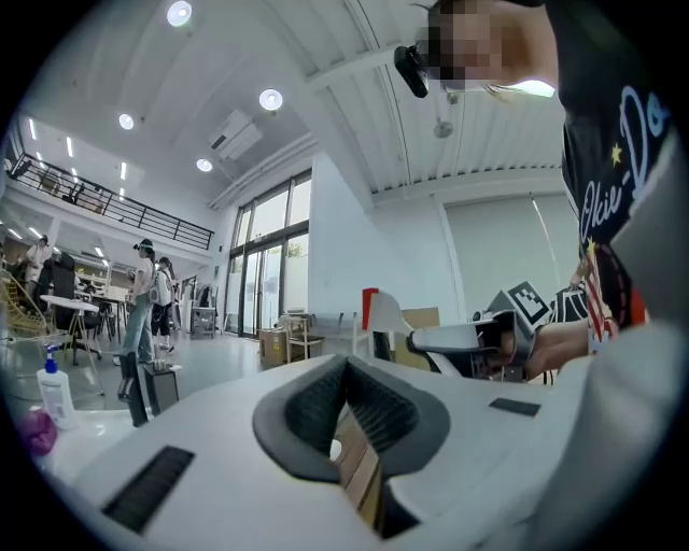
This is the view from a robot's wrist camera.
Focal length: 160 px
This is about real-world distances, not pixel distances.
Euclidean distance the spot at pixel x=373, y=232 to the spot at pixel x=401, y=159: 1.1m
line length the spot at pixel x=416, y=229 to the spot at pixel x=198, y=297: 5.8m
the spot at pixel x=401, y=159 depth from viewpoint: 1.8m
lens-to-spot at pixel x=278, y=161 distance: 3.7m
distance from the spot at pixel x=420, y=325 to the spot at pixel x=278, y=161: 4.9m
the spot at pixel x=416, y=229 range from camera: 2.2m
